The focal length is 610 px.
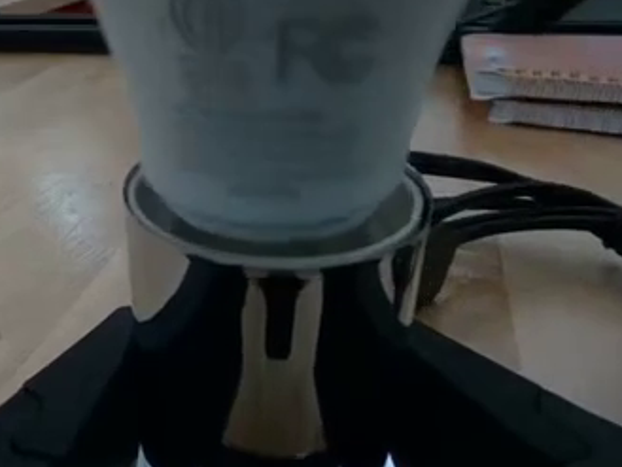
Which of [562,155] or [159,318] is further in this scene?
[562,155]

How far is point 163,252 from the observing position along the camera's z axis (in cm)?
7.2

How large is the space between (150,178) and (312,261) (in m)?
0.023

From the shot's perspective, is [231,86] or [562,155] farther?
[562,155]

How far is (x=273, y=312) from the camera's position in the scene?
0.075 metres

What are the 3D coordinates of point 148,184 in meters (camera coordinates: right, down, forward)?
(-0.021, -0.006, 0.076)

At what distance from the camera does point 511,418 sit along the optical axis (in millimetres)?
72

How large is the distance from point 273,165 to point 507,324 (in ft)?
0.447

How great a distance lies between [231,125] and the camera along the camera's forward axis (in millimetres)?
63

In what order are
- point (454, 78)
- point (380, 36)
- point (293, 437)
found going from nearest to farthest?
point (380, 36), point (293, 437), point (454, 78)

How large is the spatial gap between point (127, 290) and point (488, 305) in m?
0.109

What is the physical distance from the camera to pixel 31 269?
196 mm

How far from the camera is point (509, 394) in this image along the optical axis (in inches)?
3.10

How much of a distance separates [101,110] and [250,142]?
0.313 meters

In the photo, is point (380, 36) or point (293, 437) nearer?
point (380, 36)

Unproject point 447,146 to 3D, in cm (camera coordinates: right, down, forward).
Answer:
(6.3, -4.2, 30.8)

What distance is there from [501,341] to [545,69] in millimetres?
221

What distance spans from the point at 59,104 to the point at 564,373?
0.312 meters

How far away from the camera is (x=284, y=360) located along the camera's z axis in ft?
0.256

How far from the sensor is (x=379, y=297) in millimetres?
78

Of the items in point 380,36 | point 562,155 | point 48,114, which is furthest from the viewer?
point 48,114

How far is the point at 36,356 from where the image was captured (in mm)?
158

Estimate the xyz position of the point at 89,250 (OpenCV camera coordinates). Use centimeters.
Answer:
(-7.9, 0.6, 20.8)
